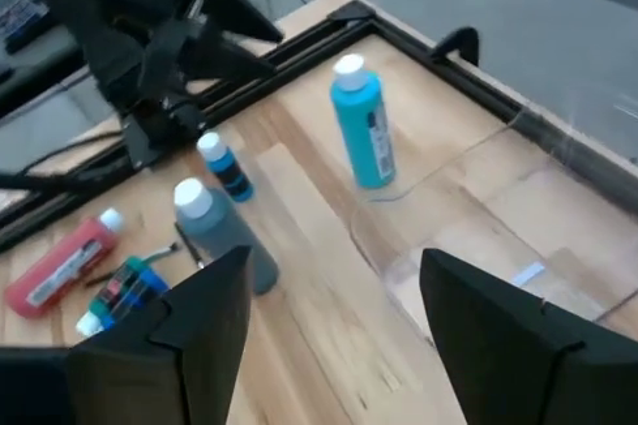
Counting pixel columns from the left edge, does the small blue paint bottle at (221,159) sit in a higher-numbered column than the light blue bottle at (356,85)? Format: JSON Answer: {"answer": "no"}
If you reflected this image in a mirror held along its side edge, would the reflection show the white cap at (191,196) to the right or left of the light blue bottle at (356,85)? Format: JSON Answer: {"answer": "right"}
